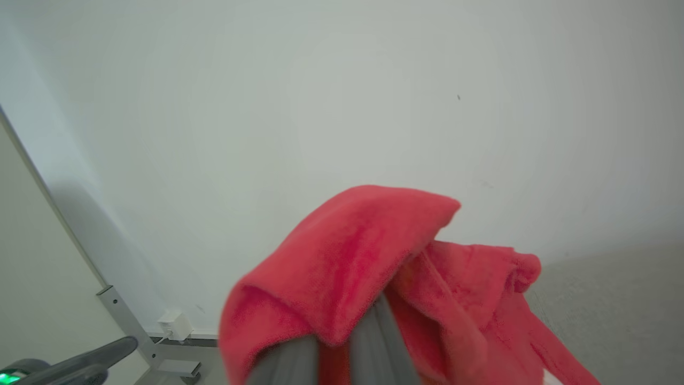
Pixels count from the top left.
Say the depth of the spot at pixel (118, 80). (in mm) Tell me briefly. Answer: Somewhere near 597 mm.
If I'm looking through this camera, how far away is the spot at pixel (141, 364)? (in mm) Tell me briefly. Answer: Somewhere near 798 mm.
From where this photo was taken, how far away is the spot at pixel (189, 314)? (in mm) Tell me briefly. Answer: Depth: 916 mm.
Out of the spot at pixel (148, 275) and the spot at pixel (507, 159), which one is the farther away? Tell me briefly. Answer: The spot at pixel (148, 275), by depth.
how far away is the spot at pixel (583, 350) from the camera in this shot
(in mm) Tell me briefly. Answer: Looks like 261 mm.
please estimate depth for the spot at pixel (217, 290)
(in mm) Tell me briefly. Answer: It's about 818 mm away.
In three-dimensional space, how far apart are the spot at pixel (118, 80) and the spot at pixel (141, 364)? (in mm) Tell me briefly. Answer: That's roughly 828 mm.
